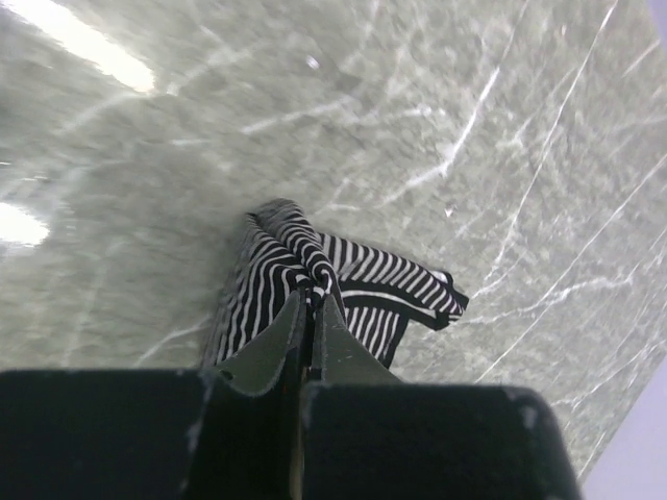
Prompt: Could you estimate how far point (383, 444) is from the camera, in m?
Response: 0.030m

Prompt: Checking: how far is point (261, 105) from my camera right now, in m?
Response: 0.267m

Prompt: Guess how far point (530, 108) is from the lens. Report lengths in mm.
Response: 376mm

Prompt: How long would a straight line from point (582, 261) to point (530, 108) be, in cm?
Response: 21.8cm

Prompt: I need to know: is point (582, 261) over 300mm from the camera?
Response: Yes

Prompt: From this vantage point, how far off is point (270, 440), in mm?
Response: 53mm

